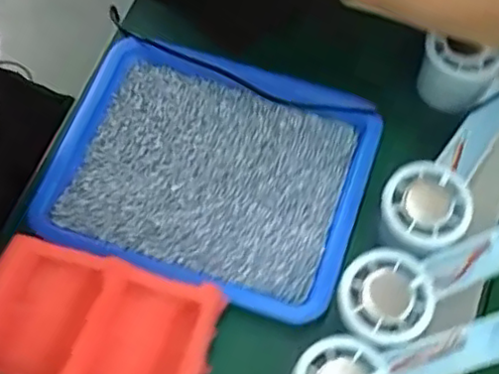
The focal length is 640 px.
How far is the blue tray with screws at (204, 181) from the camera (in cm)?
45.6
